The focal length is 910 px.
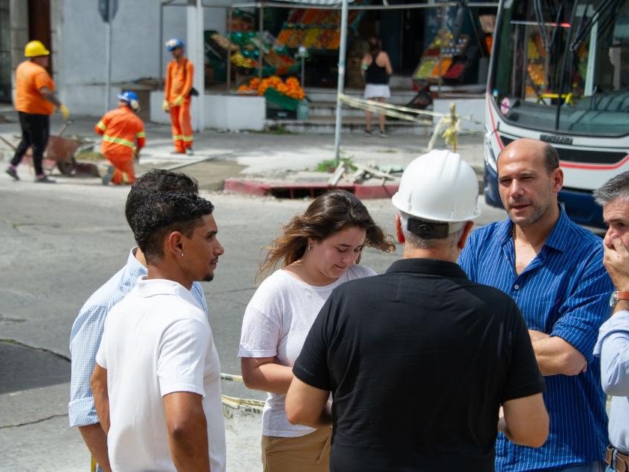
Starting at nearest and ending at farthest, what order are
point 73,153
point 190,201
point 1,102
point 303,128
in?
point 190,201 → point 73,153 → point 303,128 → point 1,102

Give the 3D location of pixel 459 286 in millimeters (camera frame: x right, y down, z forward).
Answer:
(377, 130, 2352)

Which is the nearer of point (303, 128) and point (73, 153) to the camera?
point (73, 153)

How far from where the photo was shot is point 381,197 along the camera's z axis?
1343 centimetres

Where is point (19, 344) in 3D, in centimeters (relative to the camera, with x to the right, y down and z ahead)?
(-219, 80, 677)

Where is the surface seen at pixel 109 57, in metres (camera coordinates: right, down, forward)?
(-3.71, -3.22, 16.44)

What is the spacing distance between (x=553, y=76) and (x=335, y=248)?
319 inches

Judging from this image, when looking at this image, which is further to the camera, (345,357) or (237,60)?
(237,60)

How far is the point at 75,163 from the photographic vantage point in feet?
48.5

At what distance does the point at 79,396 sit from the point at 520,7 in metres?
9.59

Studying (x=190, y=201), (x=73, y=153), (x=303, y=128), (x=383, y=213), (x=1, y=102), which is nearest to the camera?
(x=190, y=201)

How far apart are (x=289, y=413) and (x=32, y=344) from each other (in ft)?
15.4

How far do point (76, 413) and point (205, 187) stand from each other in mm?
10870

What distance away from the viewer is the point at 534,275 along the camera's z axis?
3.16 m

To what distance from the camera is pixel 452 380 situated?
7.57 ft

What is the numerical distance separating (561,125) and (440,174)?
8541 mm

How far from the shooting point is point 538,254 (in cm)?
319

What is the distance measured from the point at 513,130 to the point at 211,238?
8661mm

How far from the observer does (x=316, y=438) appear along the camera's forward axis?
3.28 m

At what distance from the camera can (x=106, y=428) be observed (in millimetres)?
2859

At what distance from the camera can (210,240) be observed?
280cm

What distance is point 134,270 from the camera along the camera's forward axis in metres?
3.17

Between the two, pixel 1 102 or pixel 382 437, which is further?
pixel 1 102
